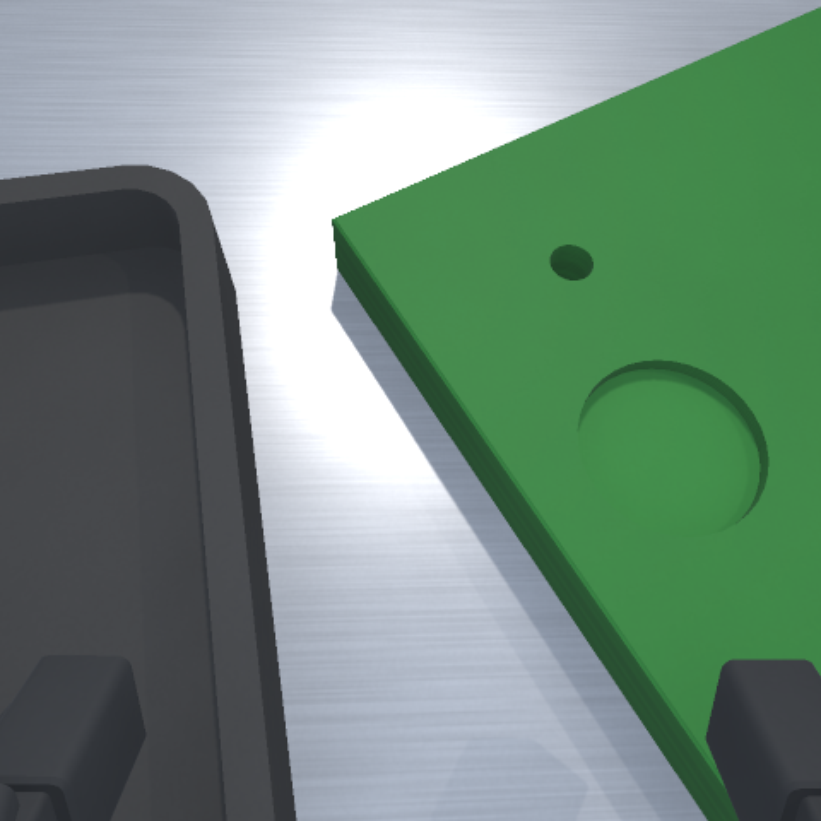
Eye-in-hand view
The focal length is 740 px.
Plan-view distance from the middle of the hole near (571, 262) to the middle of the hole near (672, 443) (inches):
1.5
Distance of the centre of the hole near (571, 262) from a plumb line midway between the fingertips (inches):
3.1
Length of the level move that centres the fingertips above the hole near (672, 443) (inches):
2.2
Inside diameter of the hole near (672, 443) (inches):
1.2
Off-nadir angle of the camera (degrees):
26
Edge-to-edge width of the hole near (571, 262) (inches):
0.3
